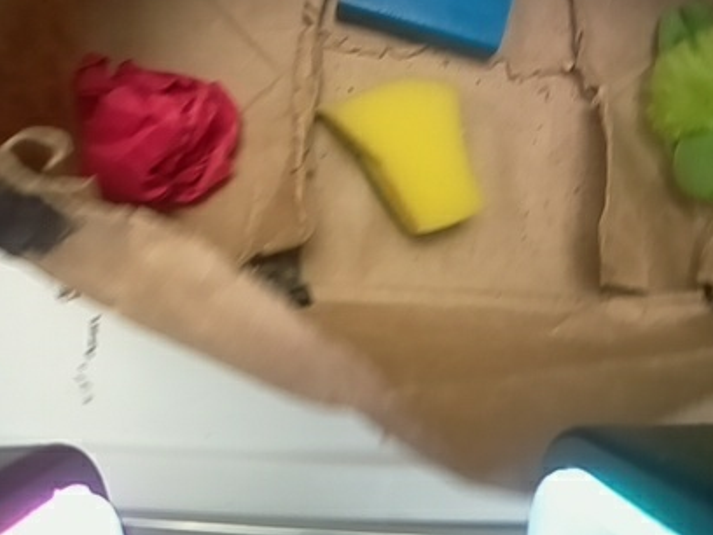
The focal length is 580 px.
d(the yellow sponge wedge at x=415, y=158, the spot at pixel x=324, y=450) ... 11.9 cm
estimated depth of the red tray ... not visible
